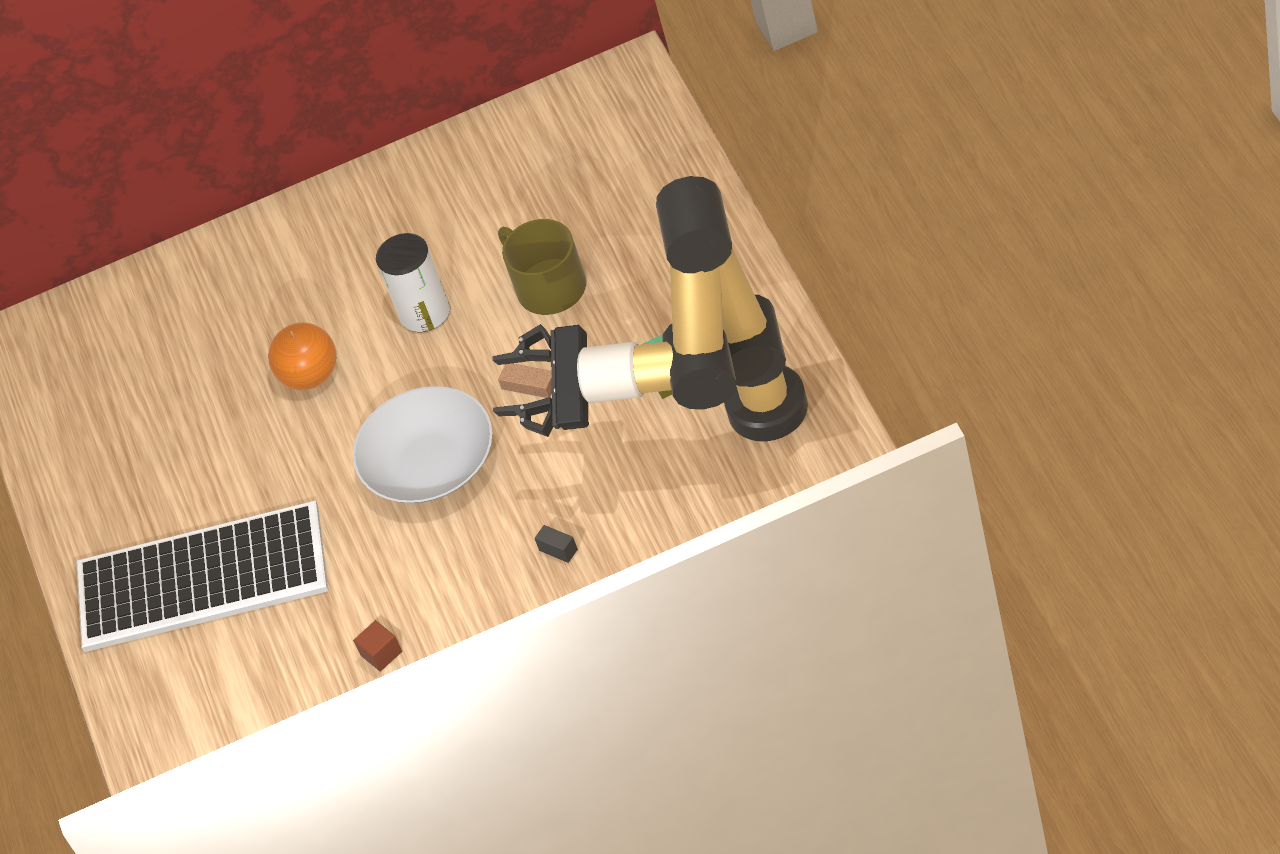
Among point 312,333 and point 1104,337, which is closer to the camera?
point 312,333

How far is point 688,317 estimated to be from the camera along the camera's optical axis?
3647 mm

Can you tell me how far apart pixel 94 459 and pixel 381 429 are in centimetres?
37.6

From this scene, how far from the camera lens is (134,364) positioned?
4.13m

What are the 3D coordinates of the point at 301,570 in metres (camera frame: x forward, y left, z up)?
(3.864, 0.401, -0.170)

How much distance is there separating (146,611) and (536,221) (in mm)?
678

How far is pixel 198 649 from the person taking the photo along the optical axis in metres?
3.84

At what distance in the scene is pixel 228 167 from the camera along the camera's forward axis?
13.773ft

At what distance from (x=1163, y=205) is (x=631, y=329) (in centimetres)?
142.3

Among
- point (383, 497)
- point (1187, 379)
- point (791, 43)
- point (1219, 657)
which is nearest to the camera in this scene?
point (383, 497)

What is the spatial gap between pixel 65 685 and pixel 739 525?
1901mm

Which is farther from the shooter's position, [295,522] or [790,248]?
[790,248]

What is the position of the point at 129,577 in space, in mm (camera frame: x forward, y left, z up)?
(3909, 612, -180)

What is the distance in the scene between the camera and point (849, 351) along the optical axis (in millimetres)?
5083

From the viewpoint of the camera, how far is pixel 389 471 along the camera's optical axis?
393.7cm

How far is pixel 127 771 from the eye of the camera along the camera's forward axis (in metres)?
3.76

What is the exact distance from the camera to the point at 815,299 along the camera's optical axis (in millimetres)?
5159
